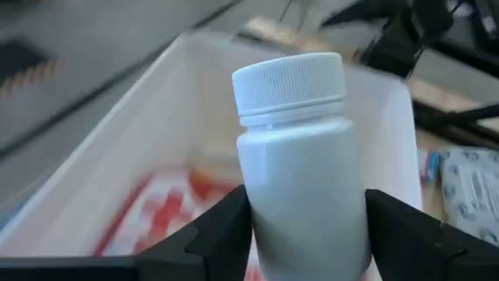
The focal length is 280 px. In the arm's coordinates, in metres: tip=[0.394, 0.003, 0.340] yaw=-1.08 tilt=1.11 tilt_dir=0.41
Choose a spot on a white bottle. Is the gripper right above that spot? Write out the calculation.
White bottle: at (298, 164)
Where the gripper would land: (308, 198)
Error right in the image ~ -0.011 m
Error up in the image ~ -0.008 m (measured in the arm's xy plane; from this camera angle, the point appears above the landing spot)
Image right, in the arm's axes = (cos(yaw), sin(yaw)) = (cos(-1.08), sin(-1.08)) = (0.471, -0.882)
Image up, in the arm's axes = (-sin(yaw), cos(yaw)) = (0.882, 0.471)
Move = error right * image right + error up * image up = -0.011 * (0.471, -0.882) + (-0.008) * (0.882, 0.471) = (-0.012, 0.006) m
Goal = tip + move = (0.394, 0.003) + (-0.012, 0.006) = (0.382, 0.009) m
Distance to move = sqrt((-0.012)**2 + 0.006**2) = 0.013 m
Lined up (within 0.02 m)? 0.013 < 0.02, so yes
